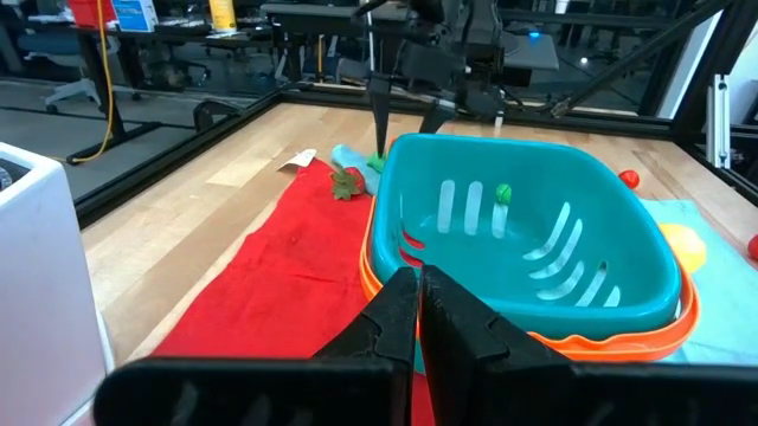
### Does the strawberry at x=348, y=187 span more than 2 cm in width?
yes

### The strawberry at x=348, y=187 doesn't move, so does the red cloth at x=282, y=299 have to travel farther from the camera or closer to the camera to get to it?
farther

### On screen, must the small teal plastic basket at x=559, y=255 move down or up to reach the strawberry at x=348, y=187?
up

